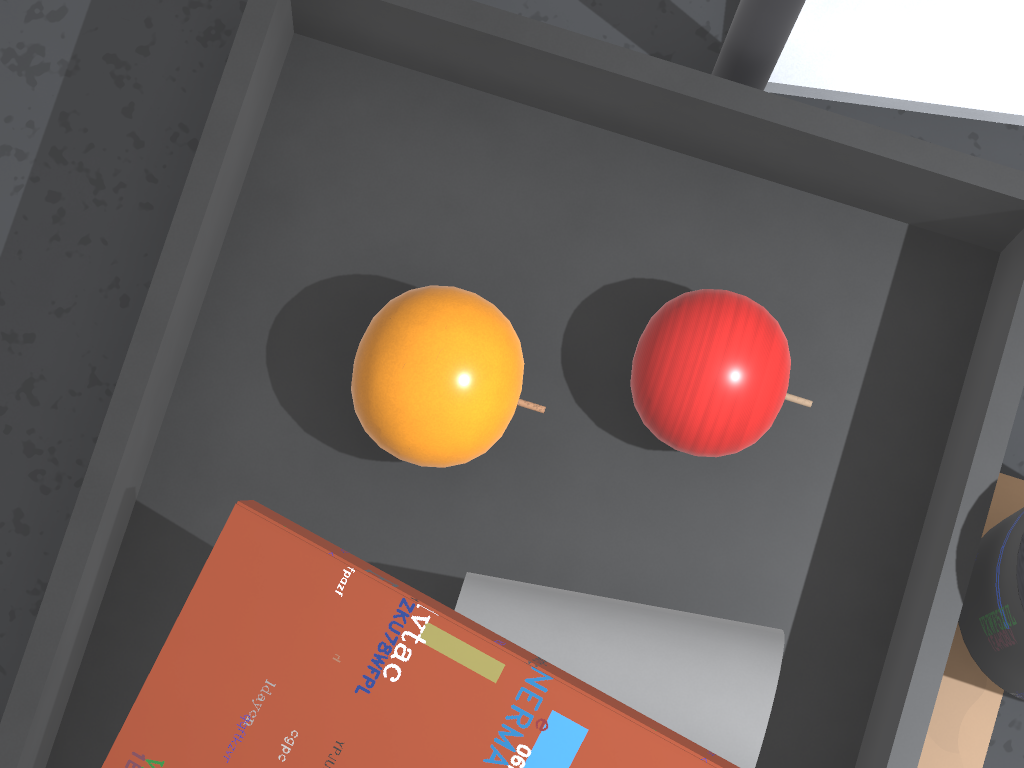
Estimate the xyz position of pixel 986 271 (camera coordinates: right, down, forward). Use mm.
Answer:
(179, -42, 1066)

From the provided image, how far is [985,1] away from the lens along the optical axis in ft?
3.528

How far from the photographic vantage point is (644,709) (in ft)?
3.100

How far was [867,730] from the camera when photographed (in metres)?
1.028

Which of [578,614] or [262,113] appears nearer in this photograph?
[578,614]

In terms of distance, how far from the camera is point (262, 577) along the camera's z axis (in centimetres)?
94.6

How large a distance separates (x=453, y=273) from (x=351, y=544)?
0.357 ft

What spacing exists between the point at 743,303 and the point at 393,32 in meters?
0.162

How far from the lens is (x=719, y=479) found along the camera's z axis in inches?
41.24

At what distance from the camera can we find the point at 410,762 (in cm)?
93.5

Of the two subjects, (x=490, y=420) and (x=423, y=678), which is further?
(x=490, y=420)

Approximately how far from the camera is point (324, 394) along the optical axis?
1.047m

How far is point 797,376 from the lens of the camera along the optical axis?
41.57 inches

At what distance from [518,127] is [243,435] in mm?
156

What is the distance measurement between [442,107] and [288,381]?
4.72 inches

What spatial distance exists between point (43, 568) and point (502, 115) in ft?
0.790

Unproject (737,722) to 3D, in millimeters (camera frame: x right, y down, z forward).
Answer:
(75, 113, 942)

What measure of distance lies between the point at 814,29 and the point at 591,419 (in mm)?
171

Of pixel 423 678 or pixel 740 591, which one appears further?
pixel 740 591

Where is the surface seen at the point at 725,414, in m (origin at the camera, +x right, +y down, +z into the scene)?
(0.075, 0.011, 0.997)

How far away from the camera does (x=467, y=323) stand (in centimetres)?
99.2
